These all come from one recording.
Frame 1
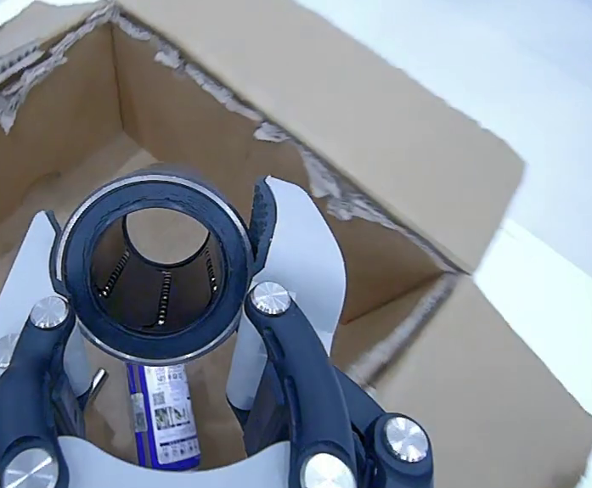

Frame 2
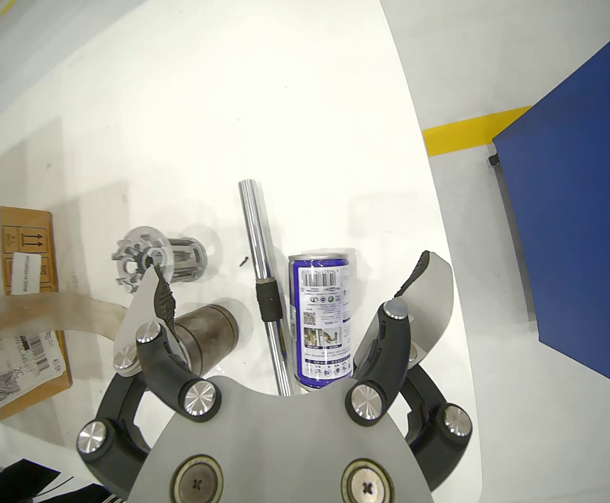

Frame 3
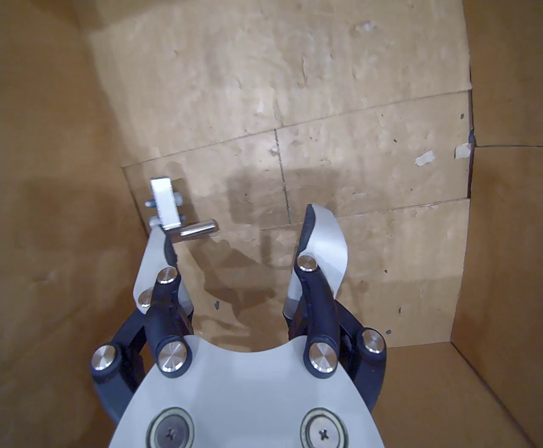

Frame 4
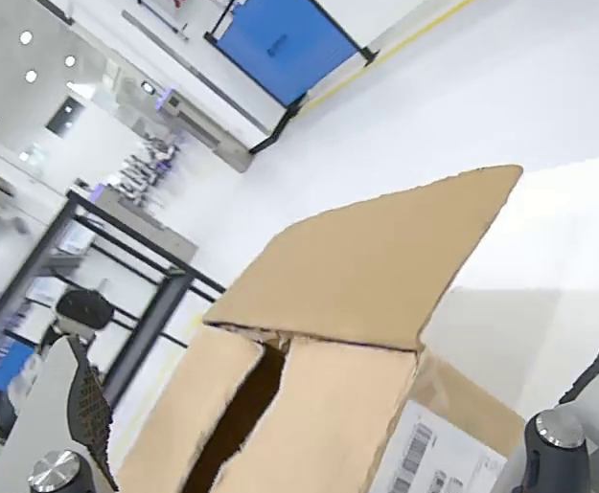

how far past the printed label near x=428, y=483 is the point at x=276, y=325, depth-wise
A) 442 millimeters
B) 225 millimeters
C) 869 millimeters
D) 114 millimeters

D)

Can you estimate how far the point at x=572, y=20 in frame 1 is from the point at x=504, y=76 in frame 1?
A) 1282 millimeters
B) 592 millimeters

B)

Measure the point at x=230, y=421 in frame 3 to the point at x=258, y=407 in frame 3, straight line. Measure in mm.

10 millimeters.

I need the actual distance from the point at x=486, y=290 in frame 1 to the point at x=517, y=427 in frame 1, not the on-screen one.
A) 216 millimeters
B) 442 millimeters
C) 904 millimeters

A)

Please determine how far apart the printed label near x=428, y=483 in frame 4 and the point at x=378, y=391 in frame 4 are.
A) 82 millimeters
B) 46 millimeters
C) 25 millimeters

B)

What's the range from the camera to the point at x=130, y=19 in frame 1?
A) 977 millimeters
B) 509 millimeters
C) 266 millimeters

C)

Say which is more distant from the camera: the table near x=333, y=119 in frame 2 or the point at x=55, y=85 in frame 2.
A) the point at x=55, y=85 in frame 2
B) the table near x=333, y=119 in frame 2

A)

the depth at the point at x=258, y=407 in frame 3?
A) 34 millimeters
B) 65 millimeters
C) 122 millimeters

B)

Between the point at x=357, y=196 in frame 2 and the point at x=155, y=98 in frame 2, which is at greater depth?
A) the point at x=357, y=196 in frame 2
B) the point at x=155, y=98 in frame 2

B)

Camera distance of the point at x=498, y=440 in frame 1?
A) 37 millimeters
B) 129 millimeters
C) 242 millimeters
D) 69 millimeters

C)

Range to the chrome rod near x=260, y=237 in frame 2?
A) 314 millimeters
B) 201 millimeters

B)

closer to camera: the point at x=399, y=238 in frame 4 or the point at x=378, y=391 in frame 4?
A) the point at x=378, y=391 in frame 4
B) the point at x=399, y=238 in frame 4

A)

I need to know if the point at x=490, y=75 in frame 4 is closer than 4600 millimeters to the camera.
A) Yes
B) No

A)

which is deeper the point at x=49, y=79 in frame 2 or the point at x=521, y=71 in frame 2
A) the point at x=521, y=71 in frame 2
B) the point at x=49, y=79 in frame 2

A)

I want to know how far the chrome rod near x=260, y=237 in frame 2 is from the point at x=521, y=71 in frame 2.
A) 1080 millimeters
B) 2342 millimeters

A)

